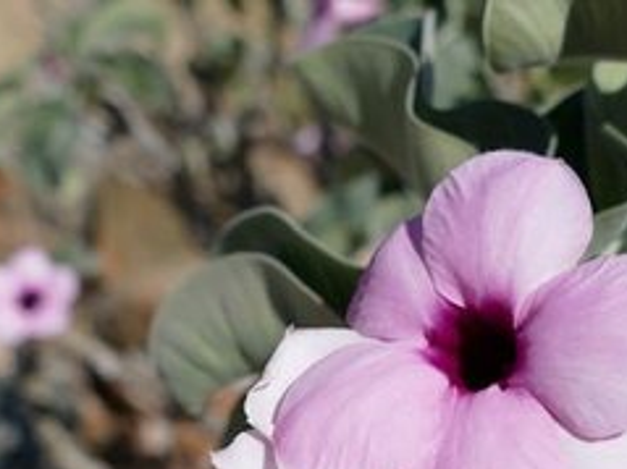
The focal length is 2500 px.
Query: Before the grasp: does the flower center at (476,347) fit within a 1.2 inches grip aperture? (yes/no)
Result: yes
Query: What's nearer the camera in this picture, the flower center at (476,347) or the green leaf at (407,108)?
Result: the flower center
